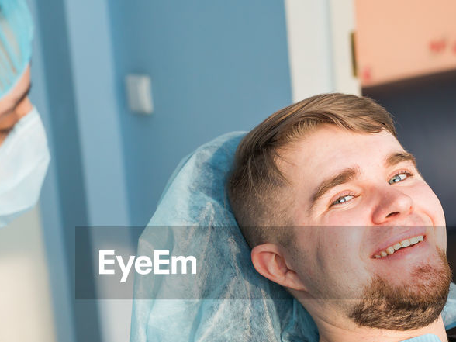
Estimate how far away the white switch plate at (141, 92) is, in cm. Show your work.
Edge pixels: (137, 74), (141, 114)
Actual size ≈ 12.3 cm
Size in pixels = √((141 − 137)² + (114 − 74)²) = 40 px
Focal length ≈ 880 px
Distance from the camera = focal length × actual size / size in pixels = 880 × 12.3 / 40 = 270.6 cm
